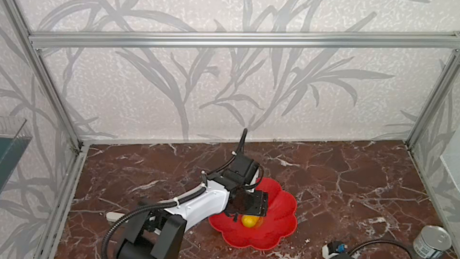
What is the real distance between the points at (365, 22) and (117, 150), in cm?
86.4
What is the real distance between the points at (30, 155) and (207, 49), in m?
0.592
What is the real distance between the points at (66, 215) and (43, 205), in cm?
9.0
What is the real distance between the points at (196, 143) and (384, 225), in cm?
66.2
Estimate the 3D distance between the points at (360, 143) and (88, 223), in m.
0.941
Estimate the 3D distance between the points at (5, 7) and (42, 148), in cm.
39.4
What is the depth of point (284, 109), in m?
1.182
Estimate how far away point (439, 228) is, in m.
0.951
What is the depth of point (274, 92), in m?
1.136
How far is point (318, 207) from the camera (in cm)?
107.5
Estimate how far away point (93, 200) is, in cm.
108.8
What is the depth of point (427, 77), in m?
1.090
